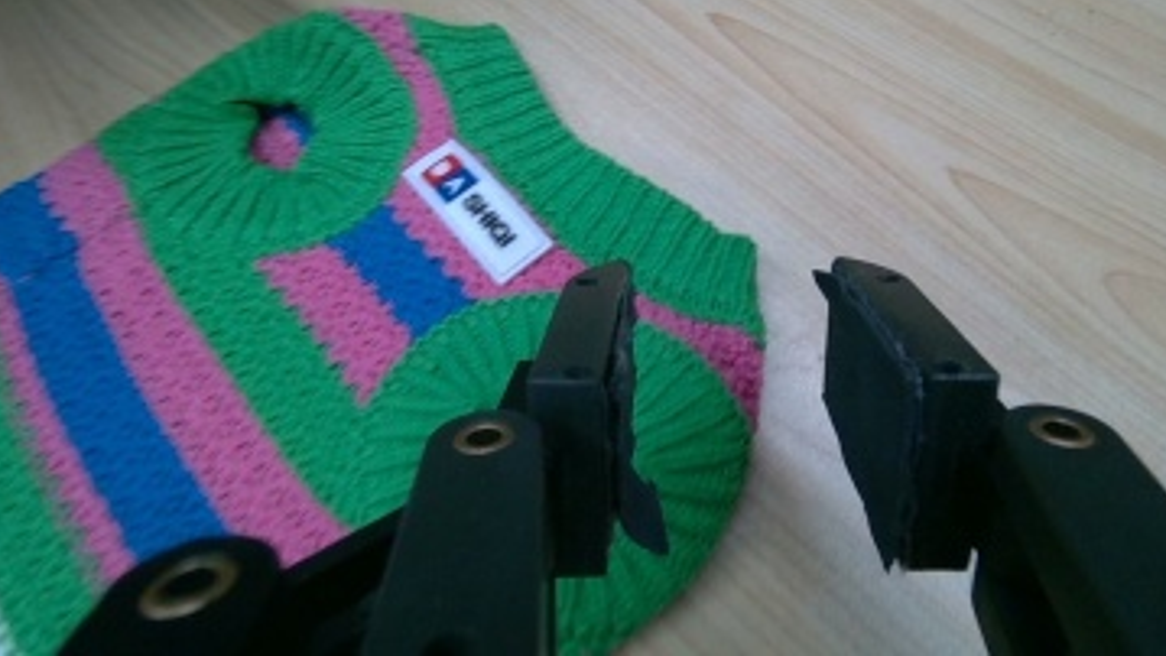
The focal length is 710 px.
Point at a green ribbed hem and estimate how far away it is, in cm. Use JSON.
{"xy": [615, 219], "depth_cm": 15.1}
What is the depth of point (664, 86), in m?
0.181
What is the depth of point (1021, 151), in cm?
16.7
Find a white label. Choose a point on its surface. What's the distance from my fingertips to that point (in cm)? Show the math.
Where the fingertips would meet: pixel (730, 307), depth ≈ 11.2 cm
White label: pixel (466, 196), depth ≈ 15.4 cm
Forward = object depth − fingertip depth = 15.4 − 11.2 = 4.2 cm
Right of the fingertips ≈ -5.4 cm
Down from the fingertips ≈ -2.2 cm
Total distance = √(forward² + right² + down²) = √(4.2² + (-5.4)² + (-2.2)²) = 7.2 cm
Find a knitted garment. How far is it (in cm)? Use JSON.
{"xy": [251, 319], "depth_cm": 14.3}
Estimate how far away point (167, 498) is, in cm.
12.7
